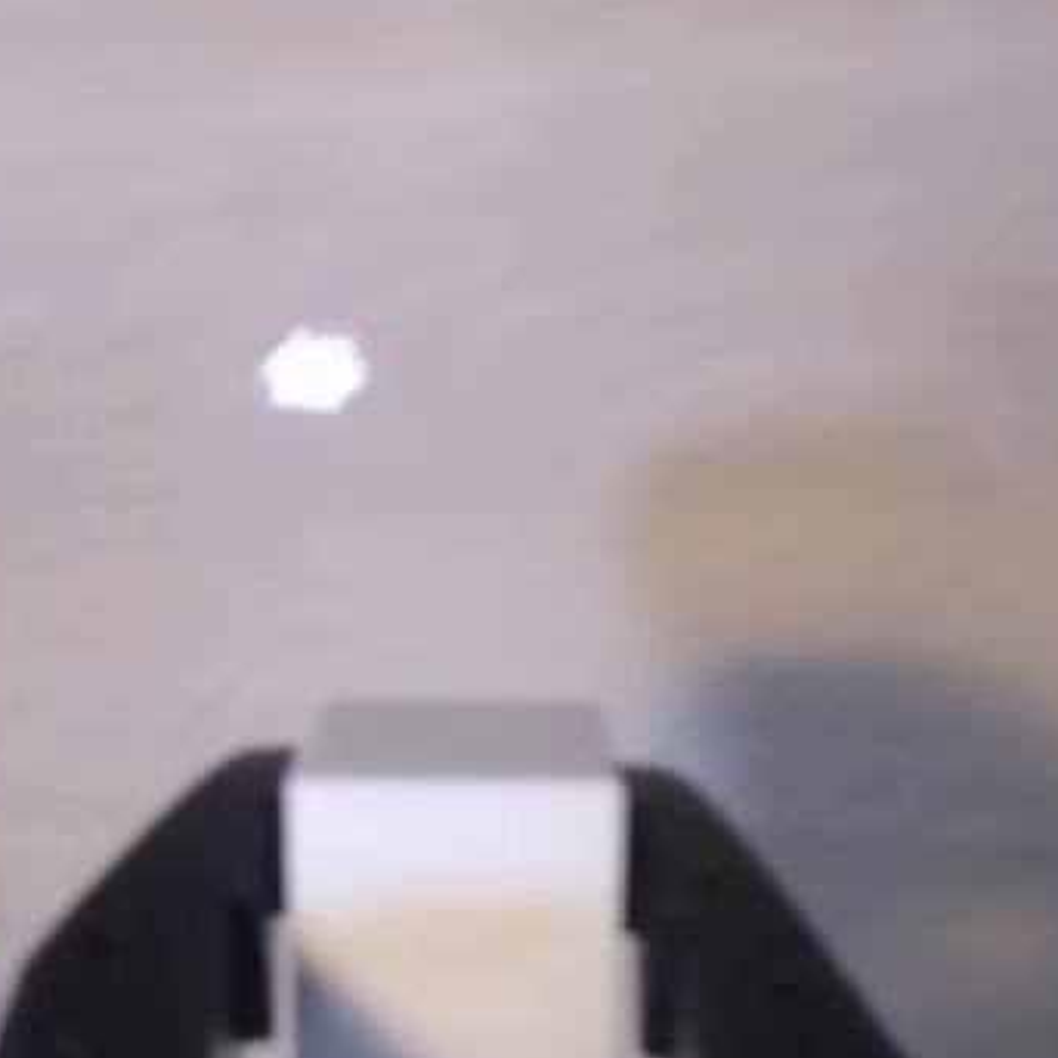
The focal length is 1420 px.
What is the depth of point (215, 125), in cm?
19.0
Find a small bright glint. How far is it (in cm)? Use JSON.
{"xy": [307, 372], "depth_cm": 19.0}
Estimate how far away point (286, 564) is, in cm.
19.2
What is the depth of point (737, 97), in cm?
18.0
